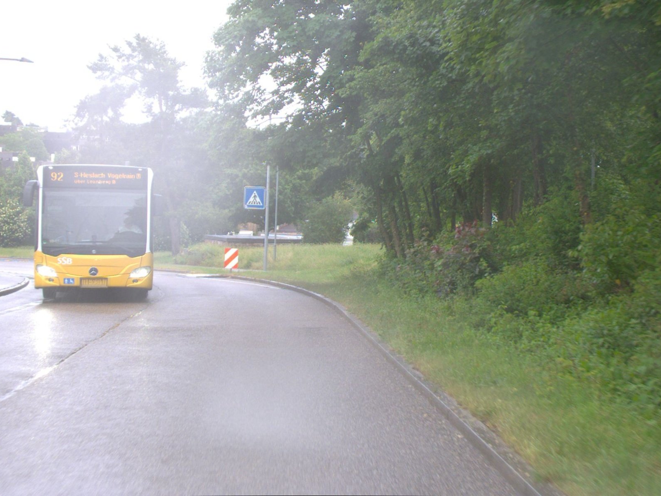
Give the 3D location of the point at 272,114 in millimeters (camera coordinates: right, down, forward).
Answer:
(-1451, -3310, 35218)

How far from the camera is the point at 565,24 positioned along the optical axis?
605 inches

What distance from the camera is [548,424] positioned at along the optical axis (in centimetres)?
982

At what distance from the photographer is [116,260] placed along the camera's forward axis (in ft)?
101

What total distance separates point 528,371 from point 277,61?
21.8 meters

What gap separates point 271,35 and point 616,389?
949 inches

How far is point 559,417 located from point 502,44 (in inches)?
260

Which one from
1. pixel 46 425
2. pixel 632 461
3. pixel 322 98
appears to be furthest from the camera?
pixel 322 98

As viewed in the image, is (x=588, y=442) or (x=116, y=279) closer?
(x=588, y=442)

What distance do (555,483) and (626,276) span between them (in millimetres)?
10608

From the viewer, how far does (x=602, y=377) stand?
1132cm

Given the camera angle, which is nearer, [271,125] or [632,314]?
[632,314]

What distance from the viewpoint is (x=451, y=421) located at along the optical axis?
11239 millimetres

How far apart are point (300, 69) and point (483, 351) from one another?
2212cm

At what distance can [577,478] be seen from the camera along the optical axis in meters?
7.83

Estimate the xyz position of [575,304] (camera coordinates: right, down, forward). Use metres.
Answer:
(3.32, 0.77, 19.25)

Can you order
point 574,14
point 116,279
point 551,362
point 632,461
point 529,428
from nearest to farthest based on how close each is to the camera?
1. point 632,461
2. point 529,428
3. point 551,362
4. point 574,14
5. point 116,279

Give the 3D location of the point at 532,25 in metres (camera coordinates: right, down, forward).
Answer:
(1.90, -2.08, 13.34)

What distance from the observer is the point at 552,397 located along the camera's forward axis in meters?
11.1

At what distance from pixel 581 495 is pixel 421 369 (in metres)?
6.92

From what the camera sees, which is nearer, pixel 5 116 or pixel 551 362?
pixel 551 362

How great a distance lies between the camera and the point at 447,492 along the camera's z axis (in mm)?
8308

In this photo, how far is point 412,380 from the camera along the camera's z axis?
14319mm
